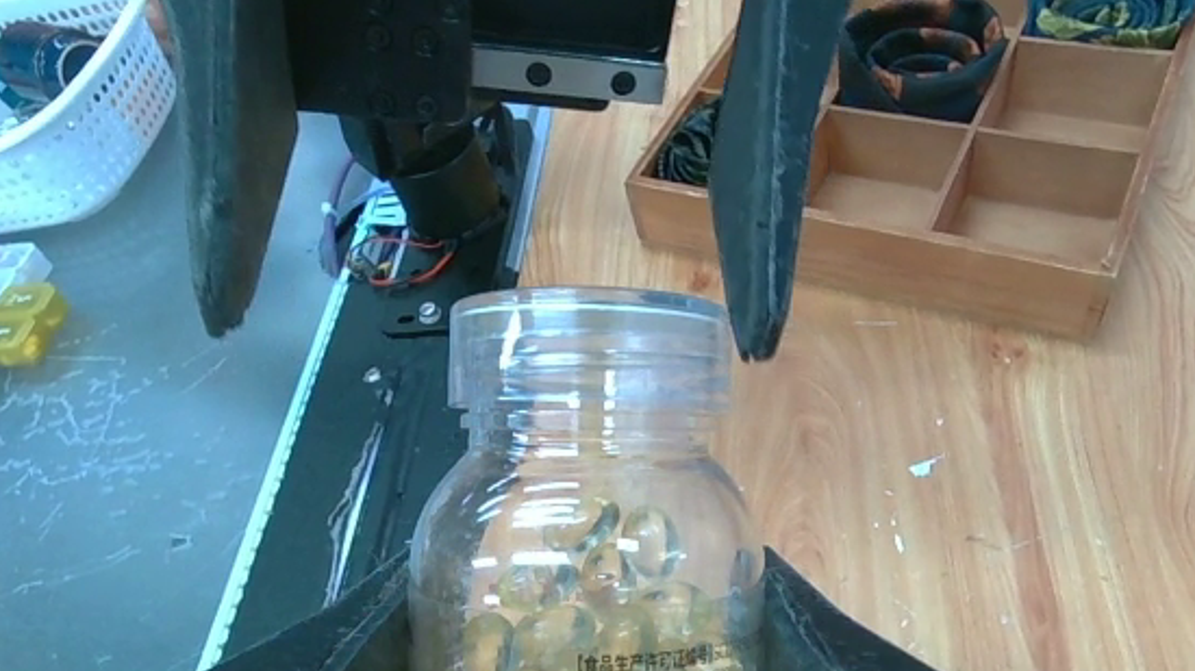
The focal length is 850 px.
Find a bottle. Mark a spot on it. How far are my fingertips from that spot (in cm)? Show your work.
Where the fingertips would meet: at (593, 566), depth ≈ 14.9 cm
Bottle: at (585, 556), depth ≈ 9.9 cm
Forward = object depth − fingertip depth = 9.9 − 14.9 = -5.0 cm
Right of the fingertips ≈ 0.1 cm
Down from the fingertips ≈ -0.8 cm
Distance = √(forward² + right² + down²) = √((-5.0)² + 0.1² + (-0.8)²) = 5.1 cm
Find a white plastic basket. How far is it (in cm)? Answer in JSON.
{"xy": [51, 172], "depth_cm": 61.3}
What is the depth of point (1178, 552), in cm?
35.4
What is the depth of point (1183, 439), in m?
0.382
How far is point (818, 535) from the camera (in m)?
0.392
